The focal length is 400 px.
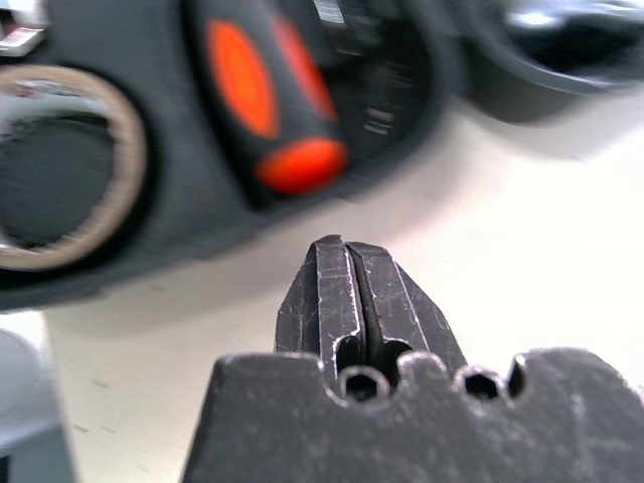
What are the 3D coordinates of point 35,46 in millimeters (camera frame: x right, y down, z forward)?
(-86, -59, 121)

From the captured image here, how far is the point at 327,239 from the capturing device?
0.100 m

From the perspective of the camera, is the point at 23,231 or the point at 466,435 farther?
the point at 23,231

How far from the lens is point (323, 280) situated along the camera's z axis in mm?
75

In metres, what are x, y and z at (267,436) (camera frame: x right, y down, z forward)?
(-0.006, 0.022, 0.044)

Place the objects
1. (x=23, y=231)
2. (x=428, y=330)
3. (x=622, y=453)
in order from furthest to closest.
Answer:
(x=23, y=231), (x=428, y=330), (x=622, y=453)

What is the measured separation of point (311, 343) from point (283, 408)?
1.7cm

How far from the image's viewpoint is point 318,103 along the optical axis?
0.366ft

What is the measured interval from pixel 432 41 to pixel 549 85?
36 millimetres

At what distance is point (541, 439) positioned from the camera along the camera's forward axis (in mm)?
44

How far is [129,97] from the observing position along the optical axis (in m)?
0.118

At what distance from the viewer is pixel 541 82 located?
11.3cm

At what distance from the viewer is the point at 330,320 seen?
0.215ft

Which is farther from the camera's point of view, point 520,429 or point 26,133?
point 26,133

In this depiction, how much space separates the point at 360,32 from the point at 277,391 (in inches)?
4.19

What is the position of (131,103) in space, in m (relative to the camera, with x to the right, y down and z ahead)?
(-0.055, -0.040, 0.117)

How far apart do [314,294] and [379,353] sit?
0.016 meters

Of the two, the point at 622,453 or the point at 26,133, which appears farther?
the point at 26,133

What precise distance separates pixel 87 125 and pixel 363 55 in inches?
3.33

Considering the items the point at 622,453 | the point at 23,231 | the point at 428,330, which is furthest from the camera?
the point at 23,231

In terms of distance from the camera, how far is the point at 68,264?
108 mm

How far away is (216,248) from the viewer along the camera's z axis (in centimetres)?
10.7
